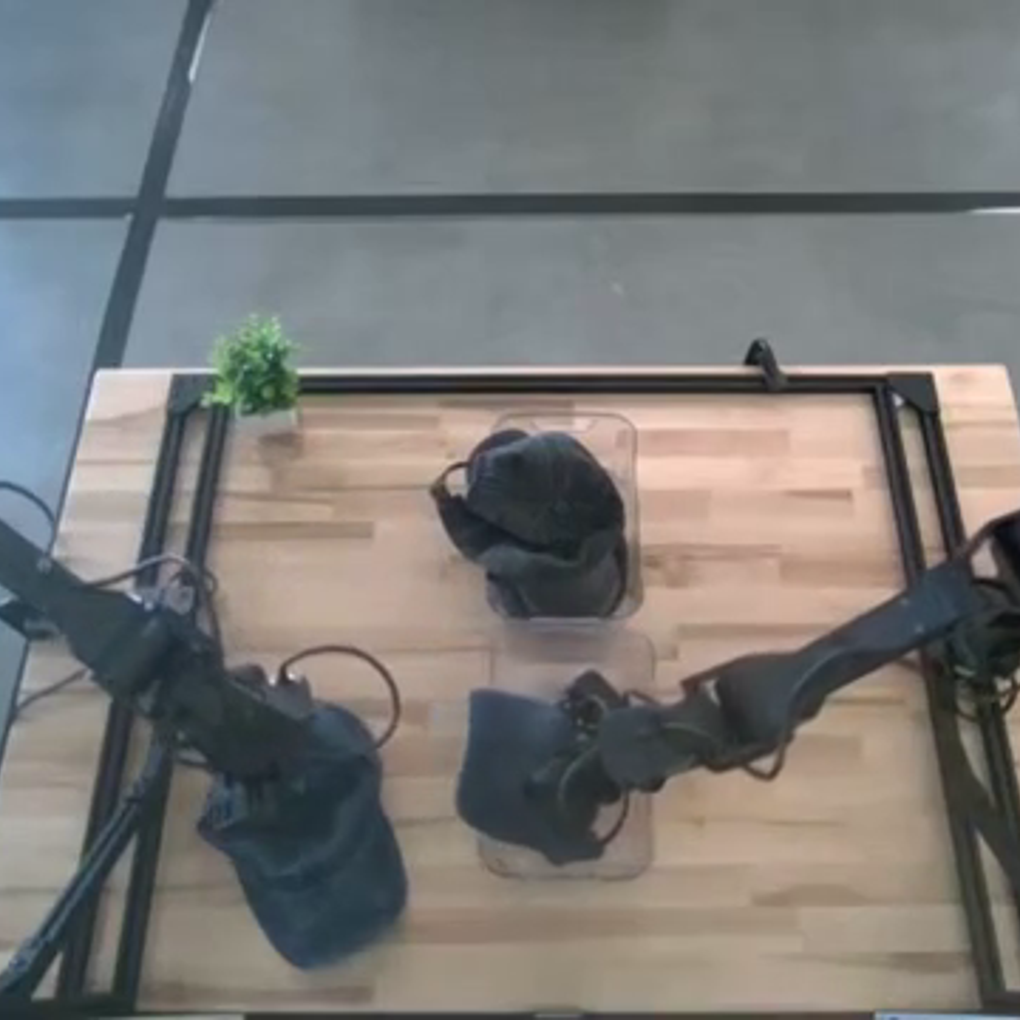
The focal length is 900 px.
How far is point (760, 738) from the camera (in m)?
0.74
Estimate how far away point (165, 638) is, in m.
0.73
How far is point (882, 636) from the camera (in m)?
0.69
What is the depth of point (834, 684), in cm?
70.9
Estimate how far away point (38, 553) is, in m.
0.71
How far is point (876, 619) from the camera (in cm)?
69.4
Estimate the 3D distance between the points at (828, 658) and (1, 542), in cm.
65.6
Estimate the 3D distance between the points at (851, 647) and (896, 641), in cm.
3.5
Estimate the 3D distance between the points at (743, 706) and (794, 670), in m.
0.05
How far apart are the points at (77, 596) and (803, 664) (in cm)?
58.2
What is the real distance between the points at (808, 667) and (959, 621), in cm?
11.9
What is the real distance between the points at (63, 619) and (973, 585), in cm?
69.4
